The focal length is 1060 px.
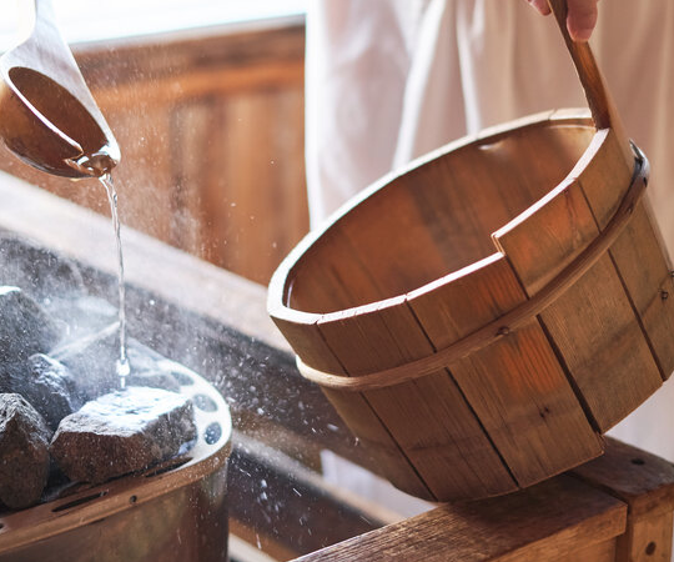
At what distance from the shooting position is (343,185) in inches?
54.3

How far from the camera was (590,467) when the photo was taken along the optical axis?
0.85 metres

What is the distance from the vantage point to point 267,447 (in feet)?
3.00

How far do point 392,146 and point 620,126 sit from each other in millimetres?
674

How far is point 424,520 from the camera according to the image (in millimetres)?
778

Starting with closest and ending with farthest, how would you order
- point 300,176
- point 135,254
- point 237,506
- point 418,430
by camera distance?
point 418,430 < point 237,506 < point 135,254 < point 300,176

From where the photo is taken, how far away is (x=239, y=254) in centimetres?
116

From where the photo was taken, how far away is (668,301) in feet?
2.50

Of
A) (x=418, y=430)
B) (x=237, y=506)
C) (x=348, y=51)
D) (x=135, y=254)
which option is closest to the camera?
(x=418, y=430)

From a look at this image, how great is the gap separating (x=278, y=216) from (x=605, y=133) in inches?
53.2

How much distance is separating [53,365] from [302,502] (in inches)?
9.4

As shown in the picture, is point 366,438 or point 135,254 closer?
point 366,438

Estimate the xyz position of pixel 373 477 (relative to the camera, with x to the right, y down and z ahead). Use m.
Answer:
(0.04, 0.22, 1.17)

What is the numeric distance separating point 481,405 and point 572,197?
147 millimetres

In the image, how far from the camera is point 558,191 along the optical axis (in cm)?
67

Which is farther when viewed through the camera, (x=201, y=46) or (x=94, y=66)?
(x=201, y=46)

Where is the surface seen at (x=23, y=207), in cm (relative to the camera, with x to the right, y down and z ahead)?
(-34, -8, 116)

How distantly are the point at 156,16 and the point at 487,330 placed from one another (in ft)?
5.53

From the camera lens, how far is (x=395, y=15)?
136cm

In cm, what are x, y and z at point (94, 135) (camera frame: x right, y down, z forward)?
(-22, -13, 94)

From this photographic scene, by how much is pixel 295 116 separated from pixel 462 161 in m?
1.47

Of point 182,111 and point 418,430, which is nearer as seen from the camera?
point 418,430

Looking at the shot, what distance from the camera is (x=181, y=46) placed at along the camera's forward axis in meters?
2.06
